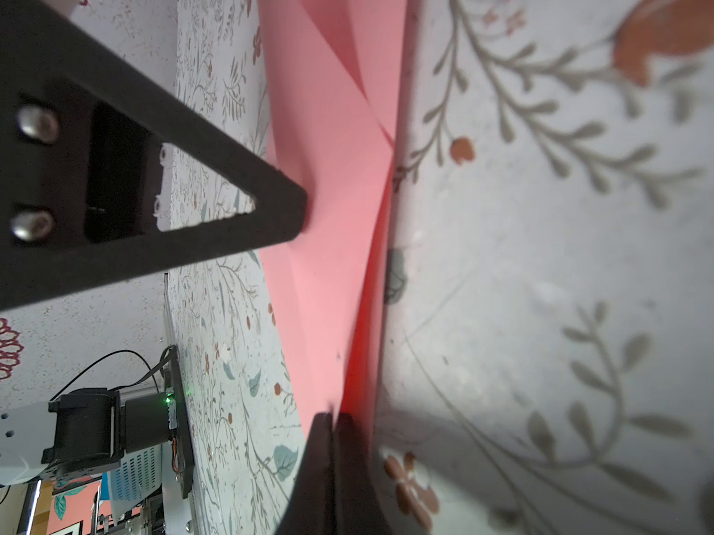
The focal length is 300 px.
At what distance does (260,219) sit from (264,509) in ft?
0.515

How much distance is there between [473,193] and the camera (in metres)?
0.063

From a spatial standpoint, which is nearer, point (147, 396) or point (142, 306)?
point (147, 396)

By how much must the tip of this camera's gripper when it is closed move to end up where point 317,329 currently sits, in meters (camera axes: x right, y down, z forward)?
(-0.006, -0.027, 0.012)

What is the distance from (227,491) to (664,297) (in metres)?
0.275

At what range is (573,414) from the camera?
0.051 metres

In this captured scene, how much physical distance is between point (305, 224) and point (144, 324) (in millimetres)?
706

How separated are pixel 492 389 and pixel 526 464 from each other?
1.2cm

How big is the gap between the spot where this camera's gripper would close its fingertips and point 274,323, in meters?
0.064

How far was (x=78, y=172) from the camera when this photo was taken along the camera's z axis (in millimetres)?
70

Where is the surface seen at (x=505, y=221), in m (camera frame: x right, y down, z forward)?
(0.028, -0.008, 0.058)

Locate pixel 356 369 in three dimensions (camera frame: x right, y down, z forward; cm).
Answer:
(0.0, 2.8, 9.0)

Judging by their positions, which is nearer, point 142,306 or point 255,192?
point 255,192

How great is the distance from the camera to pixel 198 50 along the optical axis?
291mm

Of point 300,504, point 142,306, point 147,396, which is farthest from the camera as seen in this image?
point 142,306

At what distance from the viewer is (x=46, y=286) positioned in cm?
6.2

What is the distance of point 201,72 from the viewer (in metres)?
0.278

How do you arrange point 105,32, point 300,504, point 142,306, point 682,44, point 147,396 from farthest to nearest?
point 142,306 > point 105,32 > point 147,396 > point 300,504 > point 682,44

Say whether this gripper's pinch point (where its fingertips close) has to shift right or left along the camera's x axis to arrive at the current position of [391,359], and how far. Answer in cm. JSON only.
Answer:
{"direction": "right", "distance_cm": 1.7}

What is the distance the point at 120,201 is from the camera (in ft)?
0.339

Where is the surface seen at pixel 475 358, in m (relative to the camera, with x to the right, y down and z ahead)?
(0.024, 0.017, 0.064)

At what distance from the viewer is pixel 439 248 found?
0.229 ft

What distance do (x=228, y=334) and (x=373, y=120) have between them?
0.185 m

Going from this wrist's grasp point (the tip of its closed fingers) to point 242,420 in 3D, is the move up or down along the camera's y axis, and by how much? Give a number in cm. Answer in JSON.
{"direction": "down", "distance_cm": 4.4}

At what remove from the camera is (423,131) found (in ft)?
0.237

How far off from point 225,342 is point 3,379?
0.672 metres

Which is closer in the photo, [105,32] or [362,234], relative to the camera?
[362,234]
